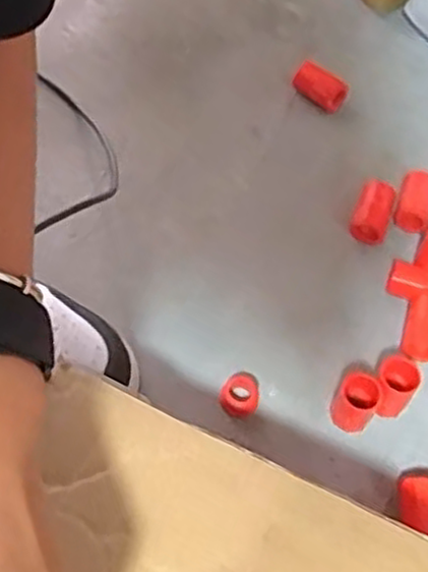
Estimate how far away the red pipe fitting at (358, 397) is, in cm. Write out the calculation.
Endpoints: (369, 373), (341, 430)
True span ~ 3.8 cm
Apparent span = sqrt((369 - 341)**2 + (430 - 373)**2) = 64 px
Focal length ~ 750 px
Depth = focal length * true span / apparent span = 750 * 3.8 / 64 = 44.5 cm
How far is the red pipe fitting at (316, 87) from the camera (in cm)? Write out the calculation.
Endpoints: (296, 70), (344, 101)
True span ~ 4.5 cm
Apparent span = sqrt((344 - 296)**2 + (101 - 70)**2) = 57 px
Depth = focal length * true span / apparent span = 750 * 4.5 / 57 = 59.2 cm
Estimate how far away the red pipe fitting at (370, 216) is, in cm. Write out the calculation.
Endpoints: (383, 181), (362, 242)
True span ~ 4.6 cm
Apparent span = sqrt((383 - 362)**2 + (242 - 181)**2) = 65 px
Depth = focal length * true span / apparent span = 750 * 4.6 / 65 = 53.1 cm
